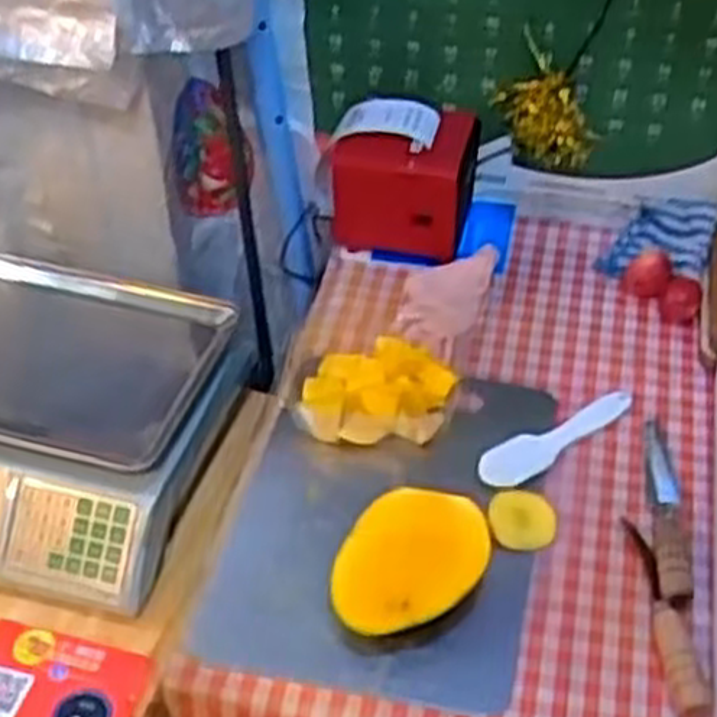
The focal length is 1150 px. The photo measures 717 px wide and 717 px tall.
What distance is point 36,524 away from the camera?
3.466 ft

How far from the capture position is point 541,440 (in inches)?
37.89

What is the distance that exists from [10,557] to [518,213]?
0.62 m

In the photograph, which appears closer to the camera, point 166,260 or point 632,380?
point 632,380

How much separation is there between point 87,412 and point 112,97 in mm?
407

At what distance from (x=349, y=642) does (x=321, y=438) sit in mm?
205

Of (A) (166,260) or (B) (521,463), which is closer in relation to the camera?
(B) (521,463)

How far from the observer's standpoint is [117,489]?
41.04 inches

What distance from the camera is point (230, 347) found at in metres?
1.17

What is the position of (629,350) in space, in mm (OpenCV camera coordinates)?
(253, -7, 1057)

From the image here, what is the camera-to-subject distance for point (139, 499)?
104.6 centimetres

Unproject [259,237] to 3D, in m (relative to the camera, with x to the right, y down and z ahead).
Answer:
(-0.114, -0.139, 1.338)

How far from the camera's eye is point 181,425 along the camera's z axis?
1.09 meters

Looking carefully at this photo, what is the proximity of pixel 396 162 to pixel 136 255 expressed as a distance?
35.0 cm

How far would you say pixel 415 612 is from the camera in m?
0.81

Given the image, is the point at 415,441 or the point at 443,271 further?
the point at 443,271

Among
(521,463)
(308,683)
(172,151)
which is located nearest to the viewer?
(308,683)

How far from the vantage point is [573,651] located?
0.82 metres

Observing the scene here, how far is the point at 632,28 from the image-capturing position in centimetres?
106.1

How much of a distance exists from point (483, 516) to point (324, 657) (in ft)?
0.53

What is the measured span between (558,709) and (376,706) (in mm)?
127

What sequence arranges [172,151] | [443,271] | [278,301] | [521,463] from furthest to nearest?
1. [278,301]
2. [172,151]
3. [443,271]
4. [521,463]

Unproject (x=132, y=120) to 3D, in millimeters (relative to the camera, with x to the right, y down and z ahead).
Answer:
(-222, -234, 1153)
